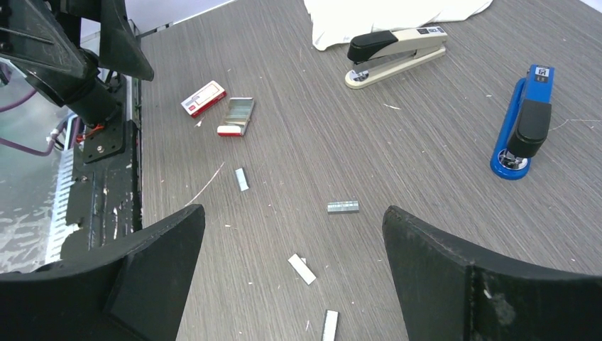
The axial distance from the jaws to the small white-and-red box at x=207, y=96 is 13.2 inches.
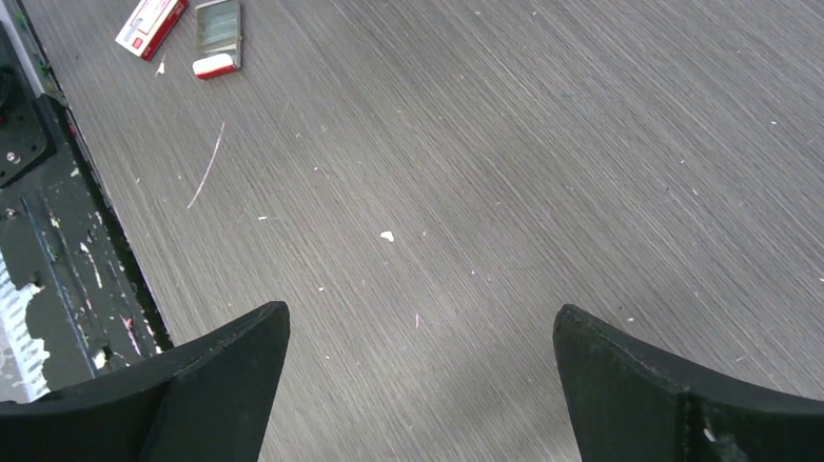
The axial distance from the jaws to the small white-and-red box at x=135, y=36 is 13.3 inches.
